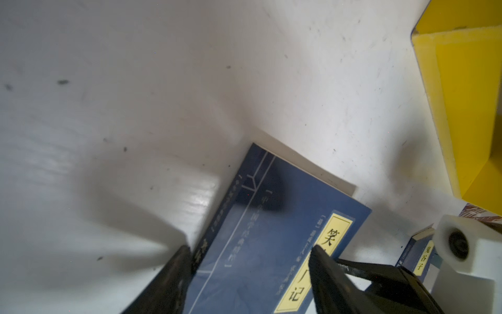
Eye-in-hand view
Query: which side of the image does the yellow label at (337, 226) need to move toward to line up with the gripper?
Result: left
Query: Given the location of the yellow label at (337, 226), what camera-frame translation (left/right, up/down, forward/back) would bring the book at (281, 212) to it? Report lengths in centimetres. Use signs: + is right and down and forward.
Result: 5.2, 2.2, 3.6
